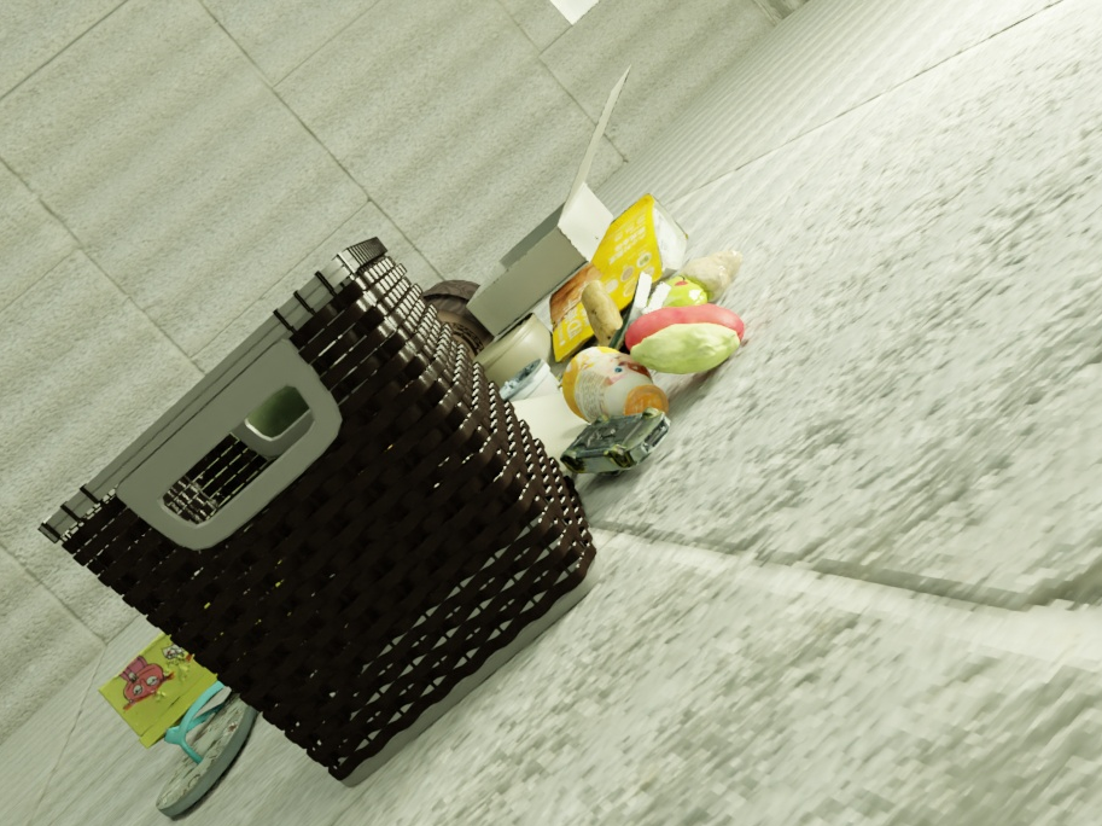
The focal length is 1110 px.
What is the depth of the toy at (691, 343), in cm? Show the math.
Endpoints: (624, 343), (744, 332)
Real span ~ 9.4 cm
Span in the image = sqrt((744 - 624)**2 + (343 - 332)**2) = 121 px
Depth = focal length * real span / span in the image = 1110 * 9.4 / 121 = 86.2 cm
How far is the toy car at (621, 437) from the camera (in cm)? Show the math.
Endpoints: (560, 458), (667, 432)
Real span ~ 8.1 cm
Span in the image = sqrt((667 - 560)**2 + (458 - 432)**2) = 110 px
Depth = focal length * real span / span in the image = 1110 * 8.1 / 110 = 81.7 cm
